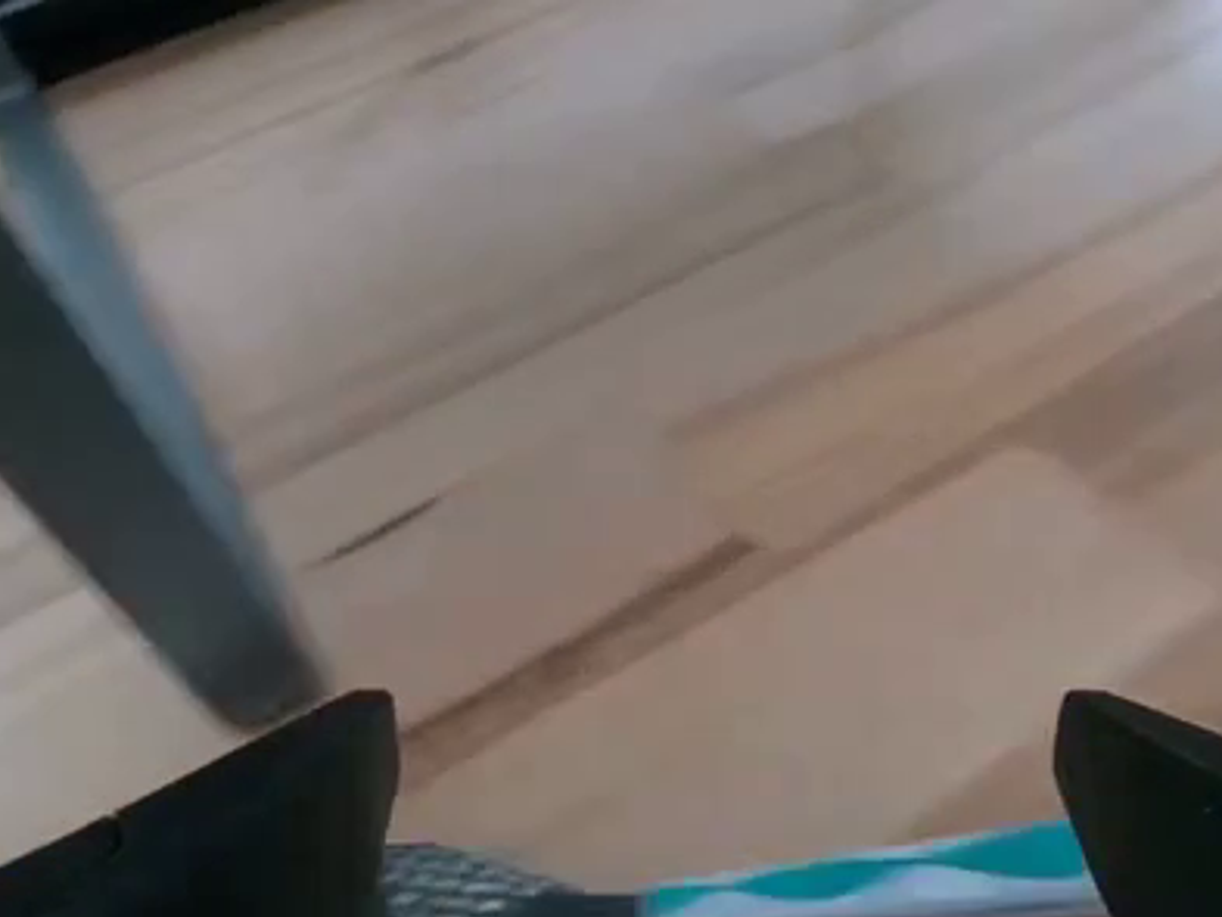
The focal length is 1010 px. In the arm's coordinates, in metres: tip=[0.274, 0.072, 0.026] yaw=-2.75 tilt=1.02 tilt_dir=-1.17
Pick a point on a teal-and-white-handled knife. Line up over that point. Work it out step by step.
Teal-and-white-handled knife: at (887, 887)
Spot straight below the gripper: (724, 866)
Offset right in the image ≈ 0.020 m
Offset up in the image ≈ -0.005 m
Image right, in the arm's axes = (cos(yaw), sin(yaw)) = (cos(-2.75), sin(-2.75)) = (-0.924, -0.382)
Image up, in the arm's axes = (-sin(yaw), cos(yaw)) = (0.382, -0.924)
Move = offset right × image right + offset up × image up = 0.020 × (-0.924, -0.382) + (-0.005) × (0.382, -0.924) = (-0.020, -0.003) m
New position = tip + move = (0.274, 0.072) + (-0.020, -0.003) = (0.254, 0.069) m
Length of the move = √((-0.020)² + (-0.003)²) = 0.02022 m
Already lined up (within 0.02 m)? 0.02022 ≥ 0.02, so no
